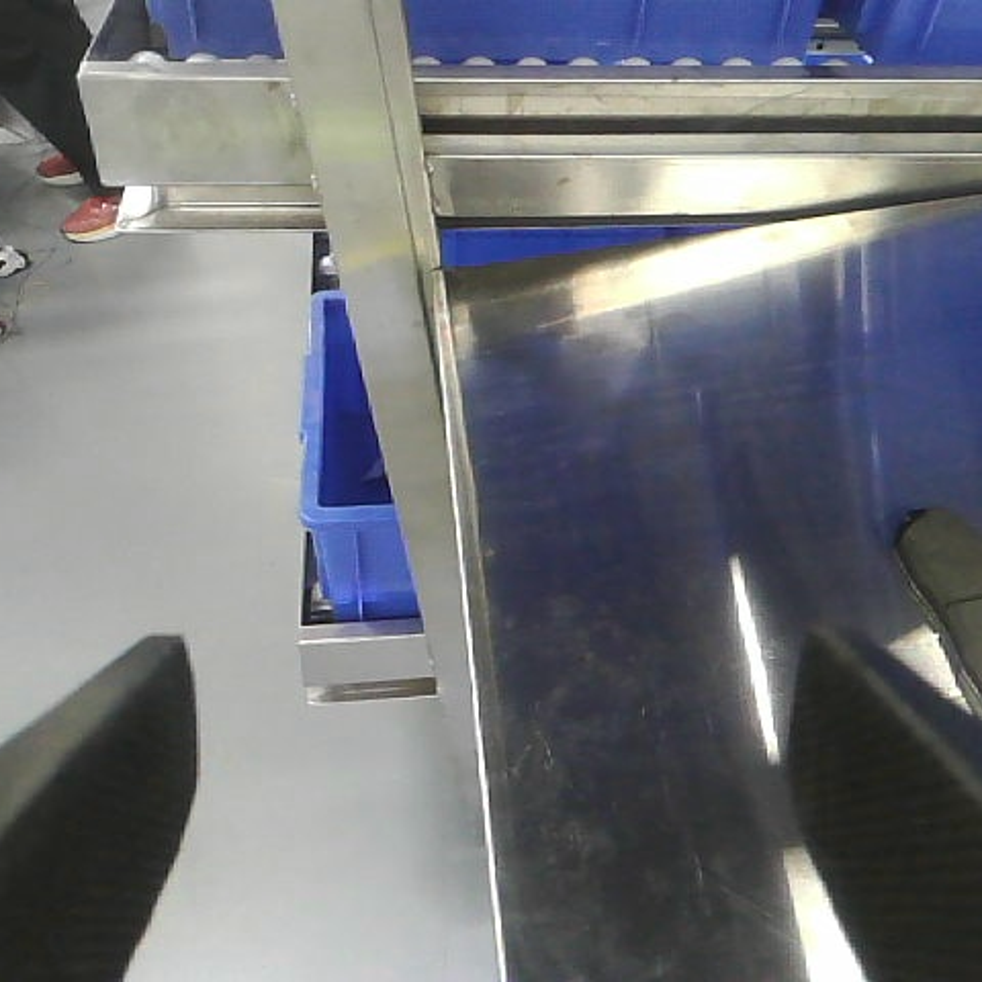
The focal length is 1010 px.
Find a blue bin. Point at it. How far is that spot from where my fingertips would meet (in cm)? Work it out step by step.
Where the fingertips would meet: pixel (502, 697), depth ~ 12.0 cm
Blue bin: pixel (348, 512), depth ~ 89.2 cm
Ahead = object depth - fingertip depth = 89.2 - 12.0 = 77.2 cm
Right of the fingertips ~ -13.4 cm
Down from the fingertips ~ 2.9 cm
Straight-line distance = sqrt(ahead**2 + right**2 + down**2) = sqrt(77.2**2 + (-13.4)**2 + 2.9**2) = 78.4 cm
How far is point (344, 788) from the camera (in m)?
1.228
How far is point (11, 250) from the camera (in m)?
2.188
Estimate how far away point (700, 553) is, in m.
0.439
